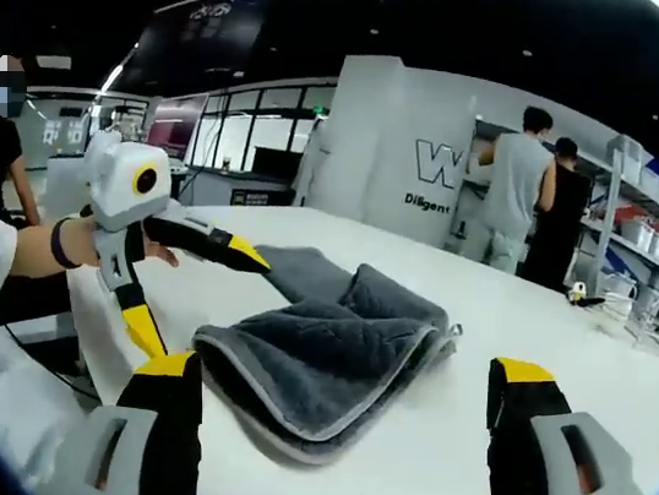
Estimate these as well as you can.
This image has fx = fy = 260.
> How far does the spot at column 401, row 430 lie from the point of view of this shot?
The depth is 0.178 meters.
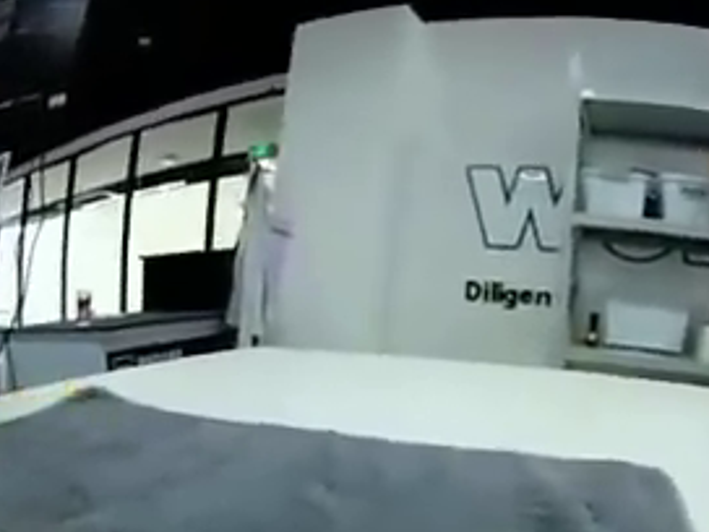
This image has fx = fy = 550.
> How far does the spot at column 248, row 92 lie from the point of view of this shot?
The depth is 4.125 meters.
